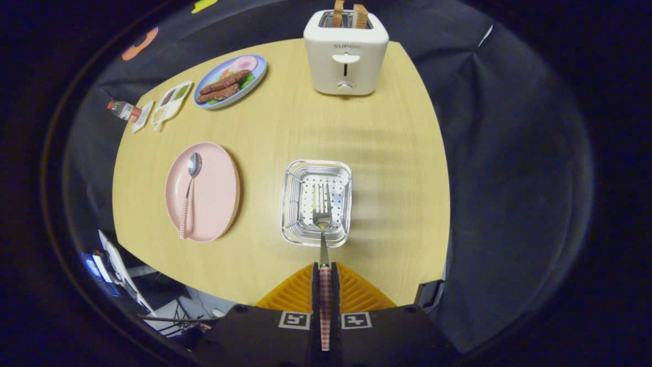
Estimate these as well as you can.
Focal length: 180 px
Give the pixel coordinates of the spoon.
(190, 192)
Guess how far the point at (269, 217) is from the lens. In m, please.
roughly 0.295 m
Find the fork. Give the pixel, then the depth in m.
(322, 223), 0.265 m
